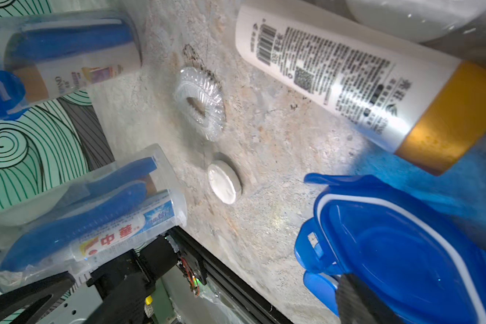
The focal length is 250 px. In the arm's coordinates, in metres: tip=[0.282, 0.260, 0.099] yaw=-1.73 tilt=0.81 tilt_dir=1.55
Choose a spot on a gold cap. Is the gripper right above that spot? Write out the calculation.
Gold cap: pixel (475, 97)
Spot straight below the gripper: (331, 191)
Offset right in the image: about 0.037 m
Offset up in the image: about 0.062 m
Image right, in the arm's axes = (cos(yaw), sin(yaw)) = (cos(-1.73), sin(-1.73)) = (-0.159, -0.987)
Image up, in the arm's axes = (-sin(yaw), cos(yaw)) = (0.987, -0.159)
Move = offset right * image right + offset up * image up = 0.037 * (-0.159, -0.987) + 0.062 * (0.987, -0.159) = (0.055, -0.046) m
Goal = tip + move = (0.282, 0.260) + (0.055, -0.046) = (0.337, 0.214) m
Length of the move = sqrt(0.055^2 + (-0.046)^2) = 0.072 m
Lined up (within 0.02 m)? 0.072 >= 0.02, so no
